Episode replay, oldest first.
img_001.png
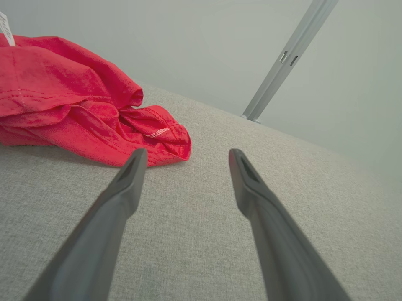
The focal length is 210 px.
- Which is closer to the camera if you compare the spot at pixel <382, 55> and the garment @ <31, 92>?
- the garment @ <31, 92>
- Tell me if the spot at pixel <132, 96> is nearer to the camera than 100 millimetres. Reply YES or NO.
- NO
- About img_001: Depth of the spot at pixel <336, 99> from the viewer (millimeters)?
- approximately 810 millimetres
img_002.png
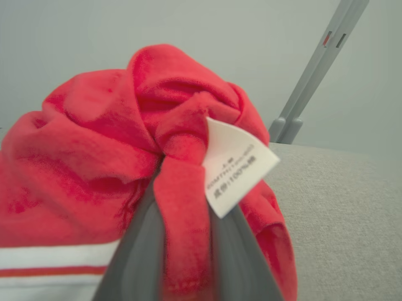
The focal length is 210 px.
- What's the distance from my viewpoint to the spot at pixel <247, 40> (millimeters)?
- approximately 501 millimetres
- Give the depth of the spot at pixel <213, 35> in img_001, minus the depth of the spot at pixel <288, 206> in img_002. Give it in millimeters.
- 373 millimetres
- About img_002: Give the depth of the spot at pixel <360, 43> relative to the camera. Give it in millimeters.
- approximately 533 millimetres
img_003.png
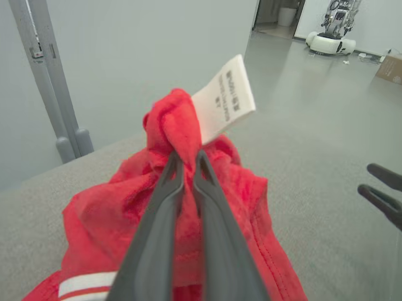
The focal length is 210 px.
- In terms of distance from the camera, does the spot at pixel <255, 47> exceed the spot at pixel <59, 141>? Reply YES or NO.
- YES
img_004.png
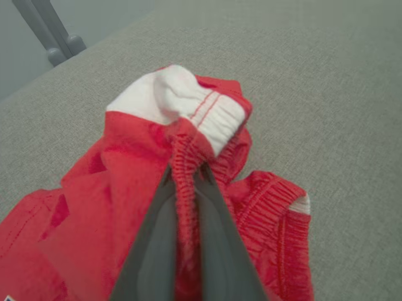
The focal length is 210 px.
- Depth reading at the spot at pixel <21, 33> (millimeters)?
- approximately 411 millimetres
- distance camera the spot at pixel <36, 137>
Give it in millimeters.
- approximately 188 millimetres
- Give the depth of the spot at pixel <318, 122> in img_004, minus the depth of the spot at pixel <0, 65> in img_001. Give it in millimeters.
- 71 millimetres
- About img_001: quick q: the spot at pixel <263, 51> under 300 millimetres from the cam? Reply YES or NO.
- NO
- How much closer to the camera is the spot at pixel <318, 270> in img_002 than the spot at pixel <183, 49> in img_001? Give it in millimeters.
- 442 millimetres
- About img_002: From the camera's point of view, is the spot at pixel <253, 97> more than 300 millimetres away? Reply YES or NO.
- YES
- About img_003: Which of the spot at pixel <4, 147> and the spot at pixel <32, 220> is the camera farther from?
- the spot at pixel <4, 147>
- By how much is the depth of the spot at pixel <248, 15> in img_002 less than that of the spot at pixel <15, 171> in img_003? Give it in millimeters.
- 72 millimetres
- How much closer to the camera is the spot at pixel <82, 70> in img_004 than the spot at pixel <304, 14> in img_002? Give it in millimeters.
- 222 millimetres
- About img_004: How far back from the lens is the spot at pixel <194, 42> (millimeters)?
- approximately 260 millimetres
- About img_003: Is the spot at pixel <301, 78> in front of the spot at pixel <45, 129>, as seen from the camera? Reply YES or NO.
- NO
